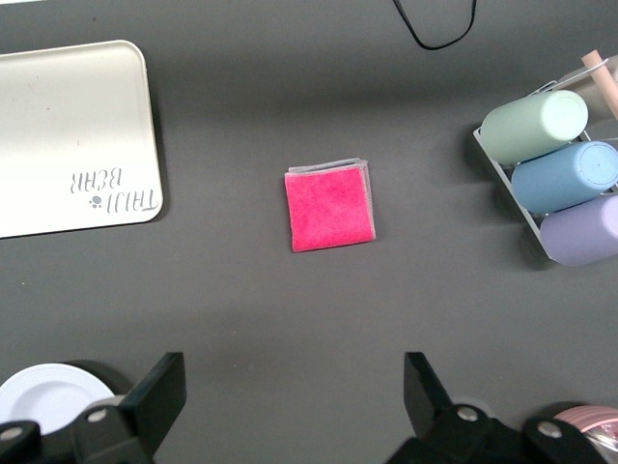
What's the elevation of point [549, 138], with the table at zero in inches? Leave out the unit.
6
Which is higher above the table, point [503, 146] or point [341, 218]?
point [503, 146]
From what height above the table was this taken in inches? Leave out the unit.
22
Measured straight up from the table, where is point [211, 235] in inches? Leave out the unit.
0
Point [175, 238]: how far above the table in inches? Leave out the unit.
0
